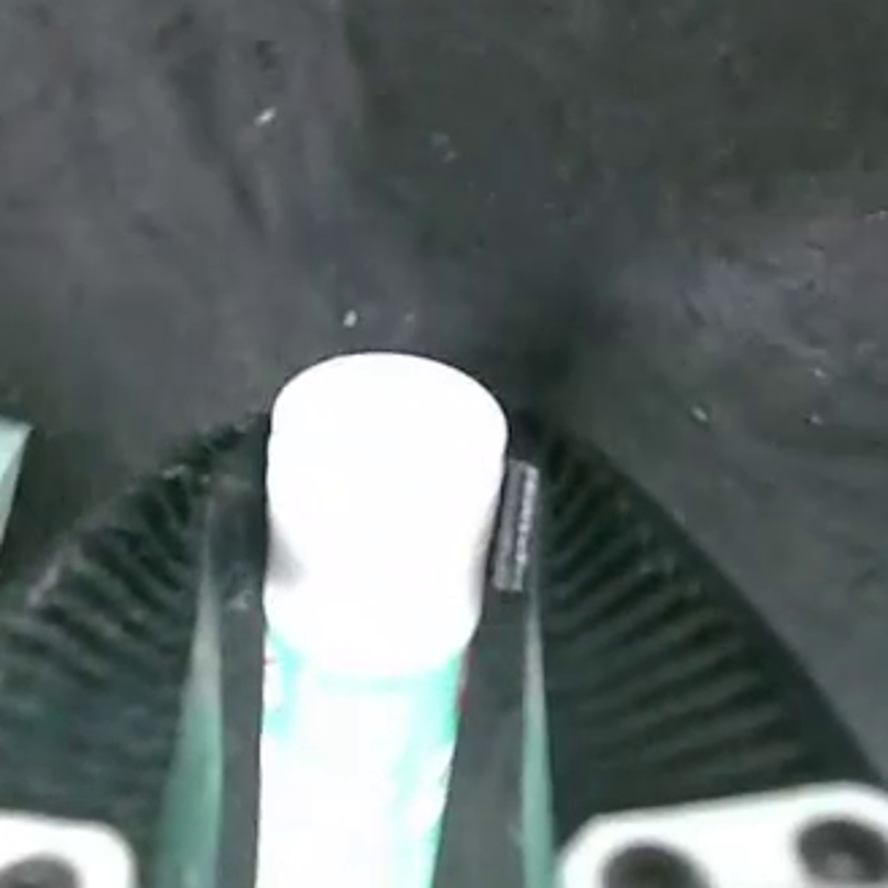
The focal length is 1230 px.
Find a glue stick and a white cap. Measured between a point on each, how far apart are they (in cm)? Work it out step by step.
Glue stick: at (334, 721), depth ≈ 12.4 cm
White cap: at (353, 483), depth ≈ 11.5 cm
Difference in the image plane ≈ 2.5 cm
Depth difference = 12.4 - 11.5 = 0.9 cm
Distance = √(difference in the image plane² + depth difference²) = √(2.5² + 0.9²) = 2.7 cm
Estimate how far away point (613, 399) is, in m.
0.155
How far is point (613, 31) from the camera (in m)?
0.129
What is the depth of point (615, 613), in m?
0.104
